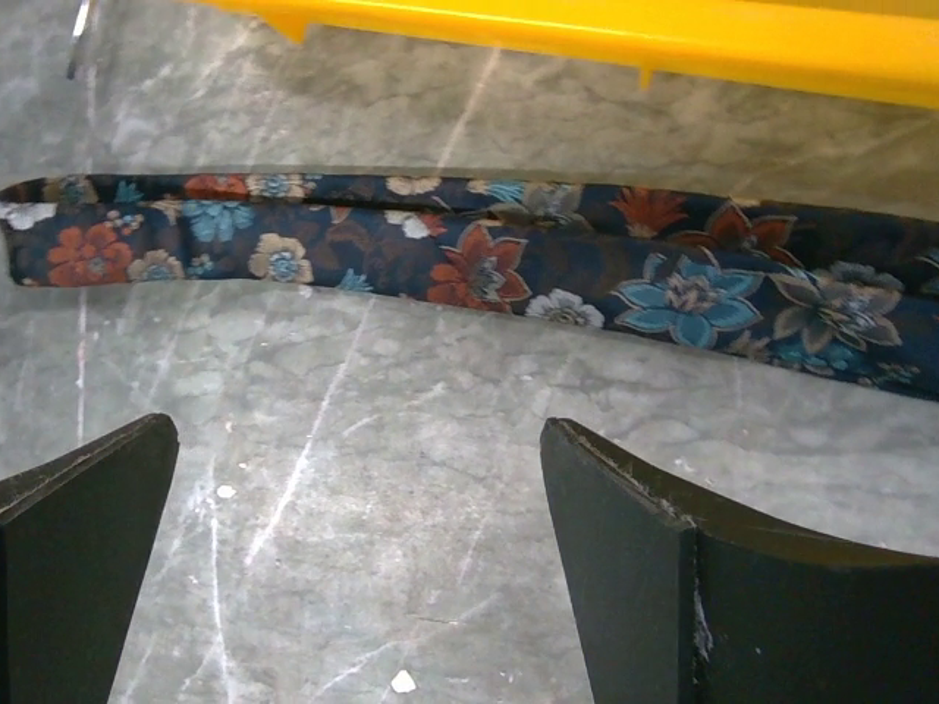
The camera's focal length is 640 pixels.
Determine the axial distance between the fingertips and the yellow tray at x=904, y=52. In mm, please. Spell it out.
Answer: fifty-two millimetres
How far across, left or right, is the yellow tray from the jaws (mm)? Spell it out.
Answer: right one hundred sixteen millimetres
